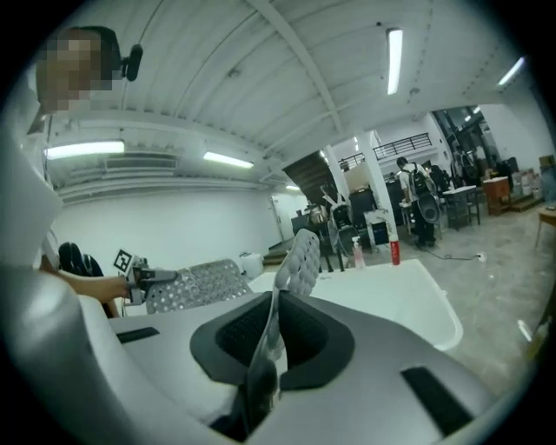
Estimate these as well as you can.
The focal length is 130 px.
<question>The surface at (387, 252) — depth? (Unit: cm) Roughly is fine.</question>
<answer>211 centimetres</answer>
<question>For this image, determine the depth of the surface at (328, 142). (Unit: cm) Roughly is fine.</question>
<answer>278 centimetres</answer>
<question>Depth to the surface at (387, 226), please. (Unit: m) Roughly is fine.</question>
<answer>2.06 metres</answer>
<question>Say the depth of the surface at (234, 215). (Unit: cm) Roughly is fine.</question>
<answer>382 centimetres</answer>
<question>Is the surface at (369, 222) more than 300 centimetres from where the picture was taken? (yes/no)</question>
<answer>no</answer>
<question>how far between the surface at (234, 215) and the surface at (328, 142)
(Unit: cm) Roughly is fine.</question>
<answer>322 centimetres</answer>
